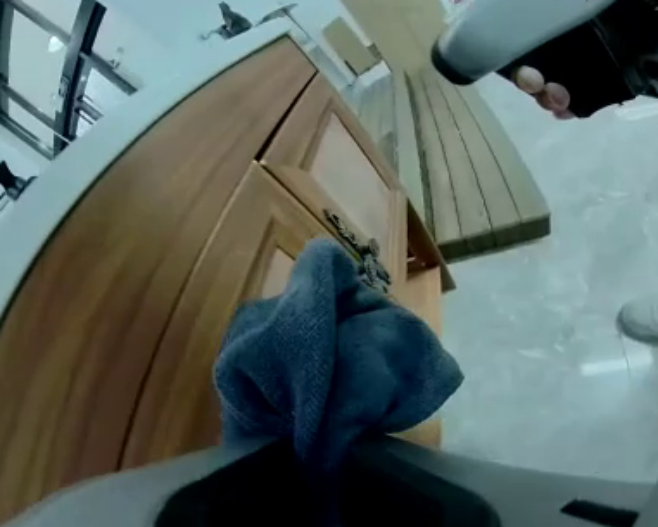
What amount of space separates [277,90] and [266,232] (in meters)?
0.186

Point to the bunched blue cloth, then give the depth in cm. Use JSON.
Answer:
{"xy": [334, 360], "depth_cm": 8.8}

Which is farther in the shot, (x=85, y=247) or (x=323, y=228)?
(x=323, y=228)

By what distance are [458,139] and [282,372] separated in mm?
1218

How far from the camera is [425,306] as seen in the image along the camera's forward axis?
2.098ft

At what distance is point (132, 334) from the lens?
0.109 m

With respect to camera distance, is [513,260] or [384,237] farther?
[513,260]

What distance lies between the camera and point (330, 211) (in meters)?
0.278

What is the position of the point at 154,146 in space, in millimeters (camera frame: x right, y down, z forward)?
(-110, -80, 146)

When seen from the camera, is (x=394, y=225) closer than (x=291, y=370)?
No

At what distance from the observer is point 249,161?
21.0 cm

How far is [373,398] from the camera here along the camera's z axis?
0.277ft

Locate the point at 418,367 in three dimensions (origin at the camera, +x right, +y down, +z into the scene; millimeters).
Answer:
(36, 40, 96)

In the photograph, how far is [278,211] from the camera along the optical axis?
220 mm

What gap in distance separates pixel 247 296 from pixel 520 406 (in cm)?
65.2

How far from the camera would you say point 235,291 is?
0.166 metres

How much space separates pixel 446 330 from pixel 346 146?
1.871 feet

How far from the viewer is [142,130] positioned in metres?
0.141
